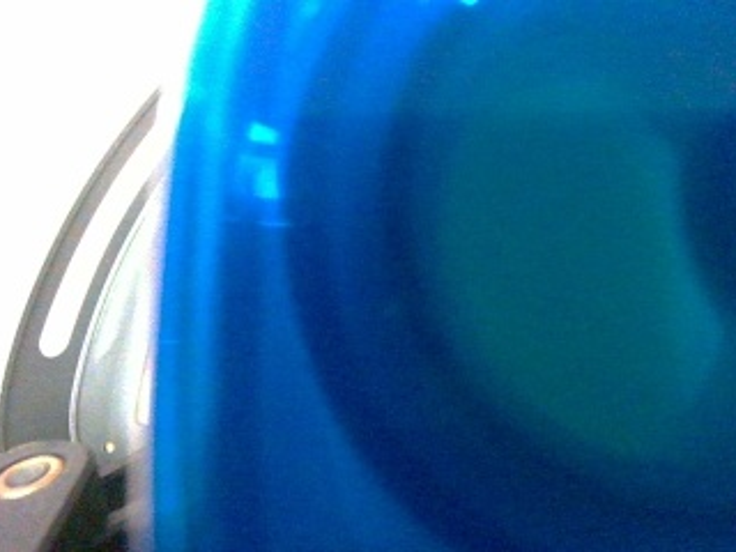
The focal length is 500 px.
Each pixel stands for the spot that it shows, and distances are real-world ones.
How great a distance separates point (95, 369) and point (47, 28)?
0.168 metres

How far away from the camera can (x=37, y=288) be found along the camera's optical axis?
180 millimetres

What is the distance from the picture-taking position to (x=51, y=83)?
0.245 metres

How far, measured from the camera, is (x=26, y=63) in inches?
9.81

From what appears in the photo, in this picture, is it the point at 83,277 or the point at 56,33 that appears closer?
the point at 83,277

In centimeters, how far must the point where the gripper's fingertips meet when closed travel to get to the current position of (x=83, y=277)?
16.5

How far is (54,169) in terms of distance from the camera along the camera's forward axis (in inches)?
9.24

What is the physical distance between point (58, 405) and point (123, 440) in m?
0.026

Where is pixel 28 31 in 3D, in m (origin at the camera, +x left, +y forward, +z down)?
(0.162, 0.253, -0.118)

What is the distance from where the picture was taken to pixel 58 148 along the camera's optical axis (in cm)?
23.7

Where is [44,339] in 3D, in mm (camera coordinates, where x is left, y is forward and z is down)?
(117, 191, 23)

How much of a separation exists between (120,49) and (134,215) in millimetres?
89

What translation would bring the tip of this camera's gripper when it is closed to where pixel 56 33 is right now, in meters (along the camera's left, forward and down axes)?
(0.168, 0.139, -0.124)

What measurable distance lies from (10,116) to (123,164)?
92mm

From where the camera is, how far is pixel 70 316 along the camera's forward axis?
20.5cm

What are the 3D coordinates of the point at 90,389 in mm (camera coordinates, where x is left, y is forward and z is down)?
(110, 208, 45)

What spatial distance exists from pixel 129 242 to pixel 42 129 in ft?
0.252

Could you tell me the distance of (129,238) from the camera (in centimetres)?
21.5

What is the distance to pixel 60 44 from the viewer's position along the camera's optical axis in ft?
0.817

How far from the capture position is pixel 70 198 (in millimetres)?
231

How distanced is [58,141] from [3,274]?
6.4cm
